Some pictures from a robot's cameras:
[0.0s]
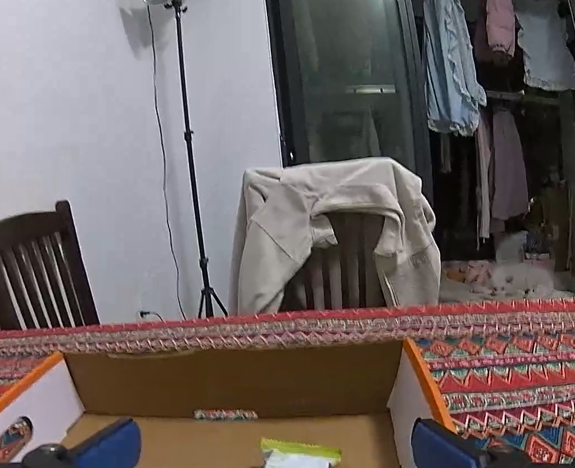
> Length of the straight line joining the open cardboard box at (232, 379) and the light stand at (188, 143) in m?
1.53
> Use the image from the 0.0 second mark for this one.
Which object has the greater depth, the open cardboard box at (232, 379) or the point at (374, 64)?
point at (374, 64)
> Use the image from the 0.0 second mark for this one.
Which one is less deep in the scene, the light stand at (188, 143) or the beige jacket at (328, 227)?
beige jacket
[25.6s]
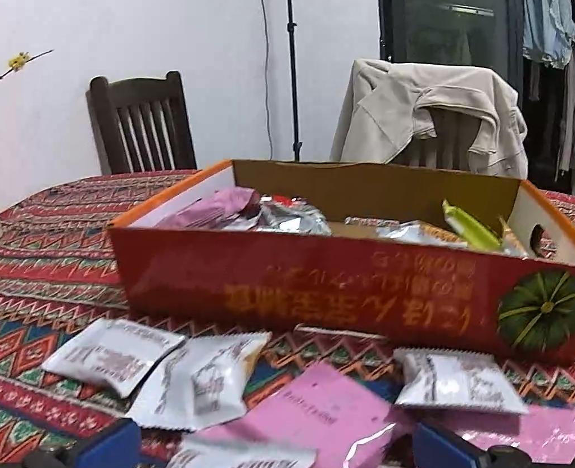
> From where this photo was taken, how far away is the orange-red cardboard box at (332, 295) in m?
0.24
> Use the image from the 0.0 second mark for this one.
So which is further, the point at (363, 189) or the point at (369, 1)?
point at (369, 1)
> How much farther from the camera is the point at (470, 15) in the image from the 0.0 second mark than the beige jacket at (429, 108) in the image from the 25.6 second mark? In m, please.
1.18
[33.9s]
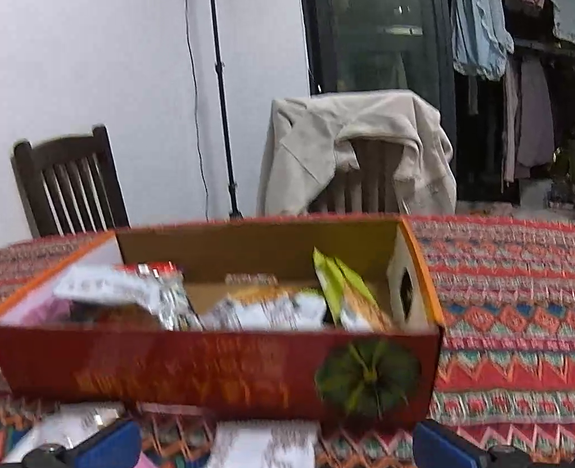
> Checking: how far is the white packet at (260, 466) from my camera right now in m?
0.18
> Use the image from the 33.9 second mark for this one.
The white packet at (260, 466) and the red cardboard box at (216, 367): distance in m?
0.07
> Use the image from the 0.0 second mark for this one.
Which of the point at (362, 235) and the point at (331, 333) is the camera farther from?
point at (362, 235)
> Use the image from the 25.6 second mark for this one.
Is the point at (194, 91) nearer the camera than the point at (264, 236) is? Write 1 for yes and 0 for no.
0
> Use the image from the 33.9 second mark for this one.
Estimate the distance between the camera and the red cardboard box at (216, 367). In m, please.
0.23
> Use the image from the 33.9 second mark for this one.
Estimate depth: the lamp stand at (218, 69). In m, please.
1.76
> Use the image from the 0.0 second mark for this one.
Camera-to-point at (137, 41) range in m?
1.65
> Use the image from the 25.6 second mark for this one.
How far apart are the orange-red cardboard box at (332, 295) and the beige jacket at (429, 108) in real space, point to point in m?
1.05
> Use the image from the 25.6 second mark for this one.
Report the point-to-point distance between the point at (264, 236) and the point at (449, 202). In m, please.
0.26
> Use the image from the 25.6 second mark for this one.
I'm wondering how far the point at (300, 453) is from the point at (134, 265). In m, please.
0.18
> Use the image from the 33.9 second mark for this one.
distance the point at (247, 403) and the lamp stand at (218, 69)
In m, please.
1.76
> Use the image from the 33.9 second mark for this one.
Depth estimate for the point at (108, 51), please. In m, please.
1.24
